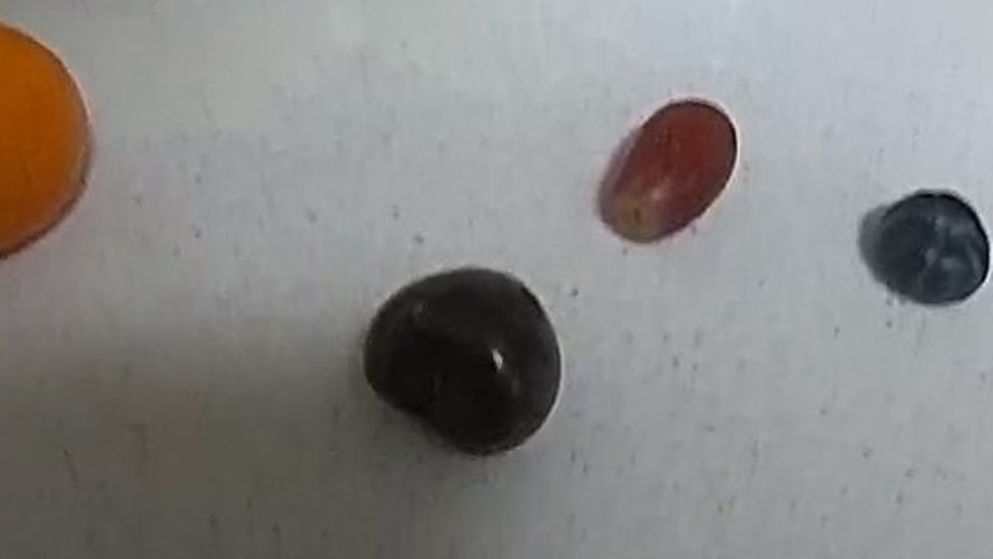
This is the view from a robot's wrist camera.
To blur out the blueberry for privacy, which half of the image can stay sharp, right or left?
Left
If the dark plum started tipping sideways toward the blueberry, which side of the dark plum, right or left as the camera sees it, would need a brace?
Right
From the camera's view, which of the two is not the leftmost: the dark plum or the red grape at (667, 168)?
The red grape
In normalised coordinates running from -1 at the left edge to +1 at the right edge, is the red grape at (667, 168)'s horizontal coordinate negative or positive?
Positive
